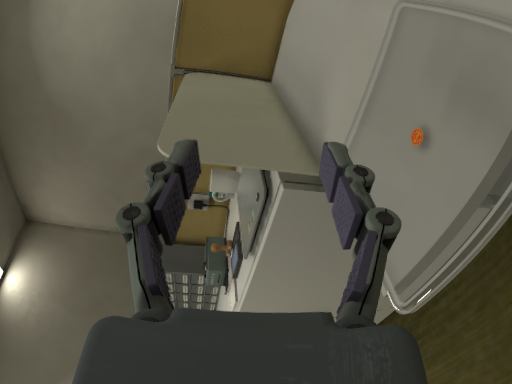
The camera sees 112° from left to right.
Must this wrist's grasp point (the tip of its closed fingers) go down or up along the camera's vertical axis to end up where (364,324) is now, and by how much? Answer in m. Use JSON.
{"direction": "down", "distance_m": 0.047}

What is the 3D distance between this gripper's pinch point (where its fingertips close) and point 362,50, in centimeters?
27.3

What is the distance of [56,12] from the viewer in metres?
0.964

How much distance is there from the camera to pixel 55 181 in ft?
5.605

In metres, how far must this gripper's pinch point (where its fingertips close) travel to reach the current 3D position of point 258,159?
0.250

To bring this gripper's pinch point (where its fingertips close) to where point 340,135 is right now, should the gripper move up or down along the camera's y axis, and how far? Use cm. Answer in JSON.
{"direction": "up", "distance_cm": 6.8}

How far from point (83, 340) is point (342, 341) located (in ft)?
6.669

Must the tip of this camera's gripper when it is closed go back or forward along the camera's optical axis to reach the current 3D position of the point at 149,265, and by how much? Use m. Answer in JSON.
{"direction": "back", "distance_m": 0.063}

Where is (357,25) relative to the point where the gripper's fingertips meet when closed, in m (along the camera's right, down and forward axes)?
(0.142, -0.224, 0.162)

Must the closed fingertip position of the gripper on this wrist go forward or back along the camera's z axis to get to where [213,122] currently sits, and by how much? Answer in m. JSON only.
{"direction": "forward", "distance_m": 0.316}

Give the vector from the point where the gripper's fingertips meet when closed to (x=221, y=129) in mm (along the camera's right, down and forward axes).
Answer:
(-61, -95, 300)

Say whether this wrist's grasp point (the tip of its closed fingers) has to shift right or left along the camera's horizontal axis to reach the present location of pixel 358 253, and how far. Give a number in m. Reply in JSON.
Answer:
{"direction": "right", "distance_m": 0.036}

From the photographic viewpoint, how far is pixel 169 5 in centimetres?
111.5

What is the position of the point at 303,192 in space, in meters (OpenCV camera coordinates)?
(0.082, 0.001, 0.446)

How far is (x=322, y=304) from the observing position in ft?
2.522

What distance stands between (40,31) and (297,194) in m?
1.793

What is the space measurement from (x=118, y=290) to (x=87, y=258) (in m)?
0.431

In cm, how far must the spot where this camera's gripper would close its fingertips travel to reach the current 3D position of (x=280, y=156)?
27.4

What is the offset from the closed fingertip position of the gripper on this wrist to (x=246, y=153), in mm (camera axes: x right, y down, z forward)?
(-16, -46, 254)

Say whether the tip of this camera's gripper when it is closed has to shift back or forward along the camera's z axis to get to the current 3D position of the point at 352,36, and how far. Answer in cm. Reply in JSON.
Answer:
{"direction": "forward", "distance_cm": 17.7}
